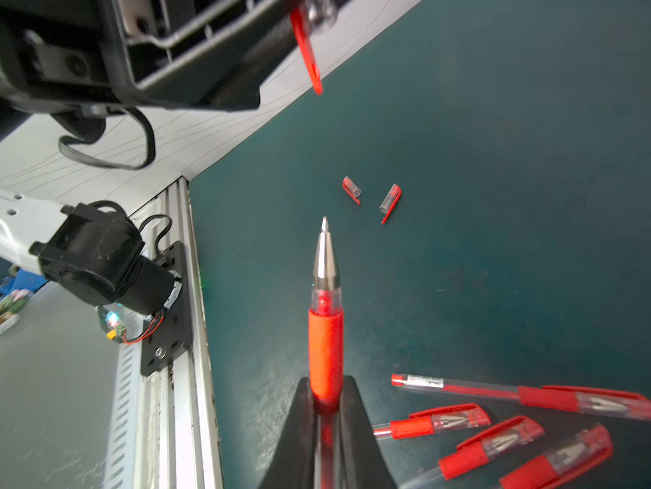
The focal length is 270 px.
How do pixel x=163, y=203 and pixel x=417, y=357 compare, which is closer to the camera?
Pixel x=417, y=357.

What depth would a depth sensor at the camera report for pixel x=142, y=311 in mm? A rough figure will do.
Roughly 352 millimetres.

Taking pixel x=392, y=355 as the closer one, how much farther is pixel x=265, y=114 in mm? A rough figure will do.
Roughly 350 millimetres.

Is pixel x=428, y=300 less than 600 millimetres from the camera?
Yes.

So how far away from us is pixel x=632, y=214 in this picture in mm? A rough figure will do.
Roughly 219 millimetres.

